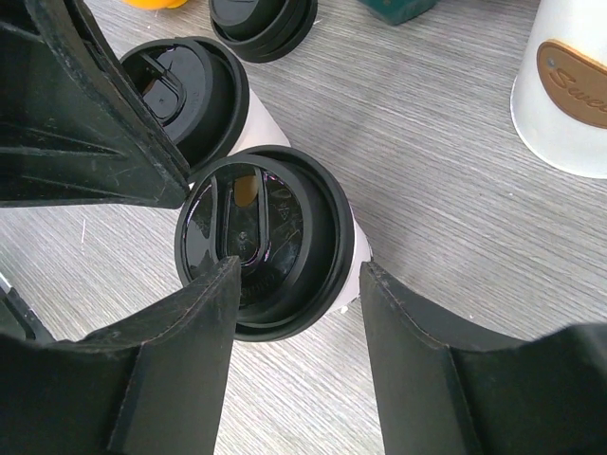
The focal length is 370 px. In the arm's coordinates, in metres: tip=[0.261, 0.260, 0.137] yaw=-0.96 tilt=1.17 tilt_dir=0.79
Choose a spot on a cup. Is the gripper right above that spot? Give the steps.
Cup: at (266, 206)
Spot straight below the gripper: (297, 271)
Offset right in the picture ~ -0.012 m
Offset up in the picture ~ 0.028 m
Picture right, in the arm's axes = (cos(yaw), sin(yaw)) = (cos(-0.96), sin(-0.96)) = (0.574, -0.819)
Picture up, in the arm's axes = (-sin(yaw), cos(yaw)) = (0.819, 0.574)
Move = offset right * picture right + offset up * picture up = -0.012 * (0.574, -0.819) + 0.028 * (0.819, 0.574) = (0.016, 0.026) m
New position = tip + move = (0.261, 0.260) + (0.016, 0.026) = (0.277, 0.286) m
Length of the move = sqrt(0.016**2 + 0.026**2) = 0.031 m
Lined up (within 0.02 m)? 0.031 >= 0.02, so no
